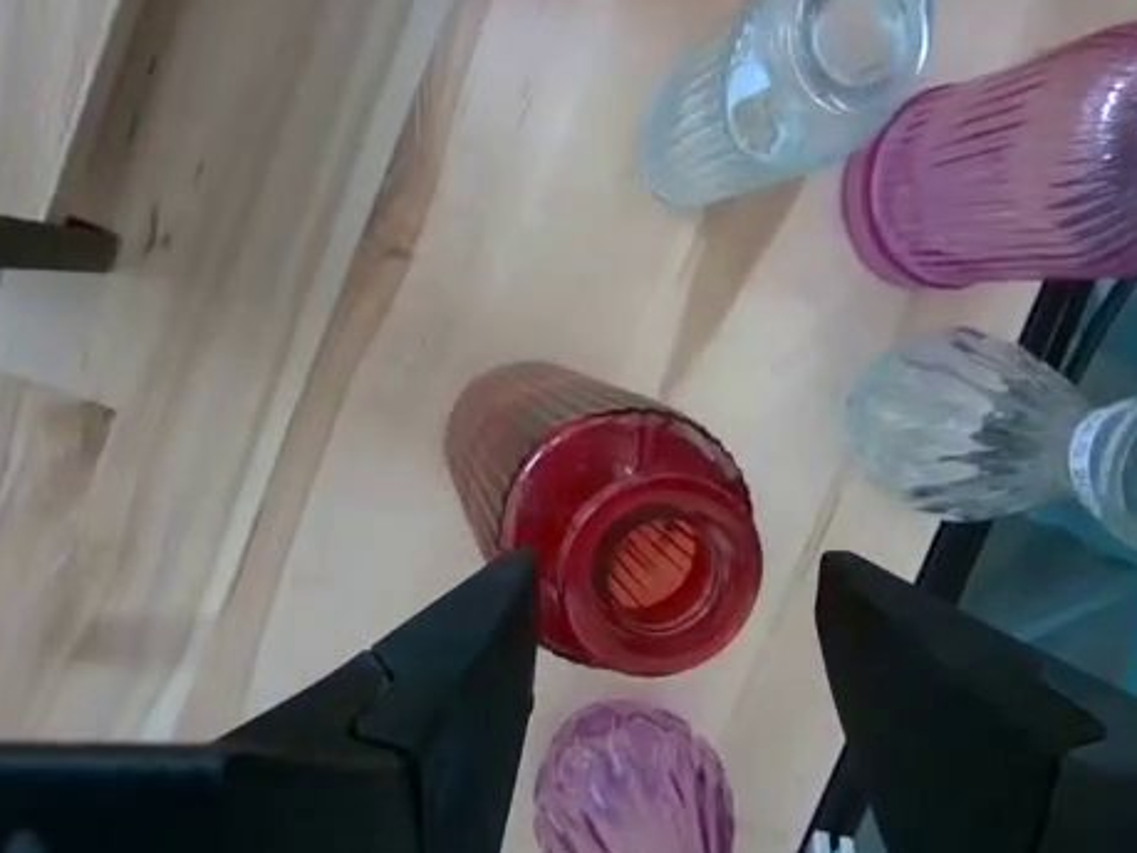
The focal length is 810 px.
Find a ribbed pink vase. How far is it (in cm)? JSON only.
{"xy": [630, 784], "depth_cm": 23.4}
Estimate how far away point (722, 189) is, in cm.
22.3
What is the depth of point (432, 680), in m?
0.069
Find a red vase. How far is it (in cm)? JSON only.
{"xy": [598, 482], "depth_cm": 13.3}
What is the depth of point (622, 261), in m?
0.254
